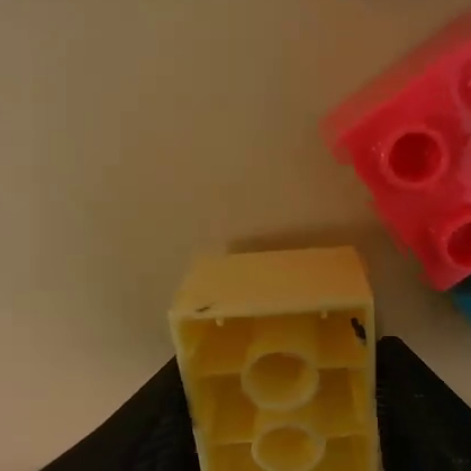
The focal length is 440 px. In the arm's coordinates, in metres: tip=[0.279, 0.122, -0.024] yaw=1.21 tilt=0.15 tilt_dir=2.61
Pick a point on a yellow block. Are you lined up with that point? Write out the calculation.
Yellow block: at (283, 364)
Where the gripper would land: (294, 364)
Gap right in the image ~ -0.002 m
Gap up in the image ~ 0.013 m
Image right, in the arm's axes = (cos(yaw), sin(yaw)) = (cos(1.21), sin(1.21)) = (0.353, 0.936)
Image up, in the arm's axes = (-sin(yaw), cos(yaw)) = (-0.936, 0.353)
Move = gap right * image right + gap up * image up = -0.002 * (0.353, 0.936) + 0.013 * (-0.936, 0.353) = (-0.013, 0.003) m
Goal = tip + move = (0.279, 0.122) + (-0.013, 0.003) = (0.266, 0.125) m
Distance to move = sqrt((-0.013)**2 + 0.003**2) = 0.013 m
Lined up (within 0.02 m)? 0.013 < 0.02, so yes
